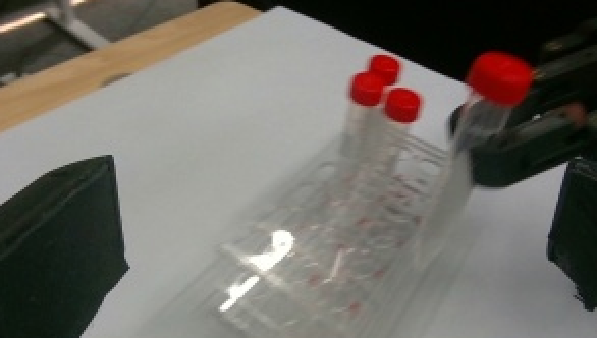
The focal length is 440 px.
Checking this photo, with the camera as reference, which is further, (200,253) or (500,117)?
(200,253)

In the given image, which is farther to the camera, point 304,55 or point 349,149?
point 304,55

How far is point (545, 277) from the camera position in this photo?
0.324 metres

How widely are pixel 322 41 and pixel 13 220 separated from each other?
515 mm

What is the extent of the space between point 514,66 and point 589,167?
0.098 metres

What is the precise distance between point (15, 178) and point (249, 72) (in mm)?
246

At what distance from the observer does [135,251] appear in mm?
305

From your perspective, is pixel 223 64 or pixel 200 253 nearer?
pixel 200 253

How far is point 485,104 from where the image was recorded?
0.553ft

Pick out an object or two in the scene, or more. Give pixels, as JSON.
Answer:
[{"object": "clear rack", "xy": [320, 288]}]

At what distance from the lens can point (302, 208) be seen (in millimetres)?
257

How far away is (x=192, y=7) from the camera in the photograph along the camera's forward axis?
76.03 inches

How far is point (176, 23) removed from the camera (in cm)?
58.9

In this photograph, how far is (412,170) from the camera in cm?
29.2

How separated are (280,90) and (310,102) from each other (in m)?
0.036

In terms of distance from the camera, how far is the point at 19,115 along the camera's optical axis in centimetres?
42.5

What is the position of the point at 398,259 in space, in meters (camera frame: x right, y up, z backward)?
(0.053, -0.048, -0.238)

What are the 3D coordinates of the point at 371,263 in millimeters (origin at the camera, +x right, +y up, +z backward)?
(38, -50, -234)
